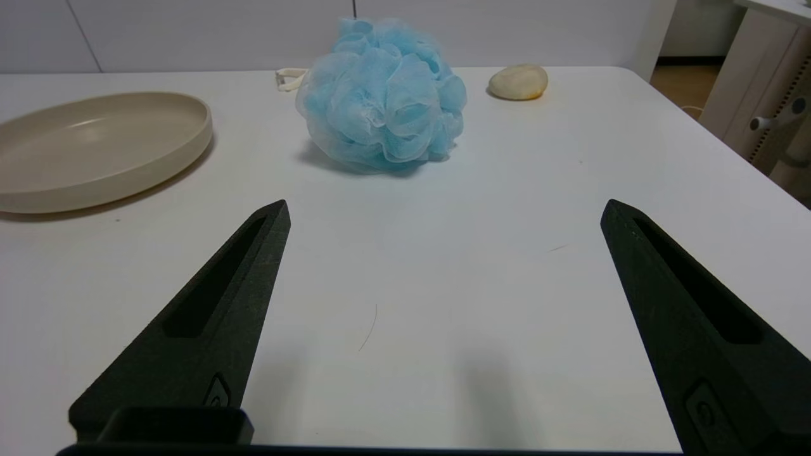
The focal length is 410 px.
Operator: Please report the distance between the lens and the pouf at pixel (384, 95).
Robot: Approx. 12.4 inches.
Operator: Would you say the pouf at pixel (384, 95) is wider than 3 inches?
Robot: Yes.
